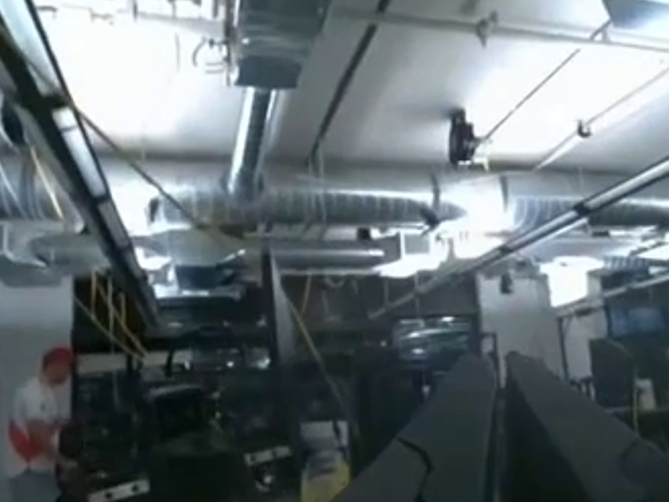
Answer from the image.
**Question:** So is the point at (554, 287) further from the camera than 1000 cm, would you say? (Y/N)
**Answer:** N.

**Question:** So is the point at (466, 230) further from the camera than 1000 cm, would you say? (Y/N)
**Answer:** N.

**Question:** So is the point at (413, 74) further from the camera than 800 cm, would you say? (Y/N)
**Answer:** N.

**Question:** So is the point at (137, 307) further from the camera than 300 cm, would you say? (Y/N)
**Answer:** Y.

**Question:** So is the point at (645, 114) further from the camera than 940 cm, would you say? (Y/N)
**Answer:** N.

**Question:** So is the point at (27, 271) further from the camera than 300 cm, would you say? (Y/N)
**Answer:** Y.

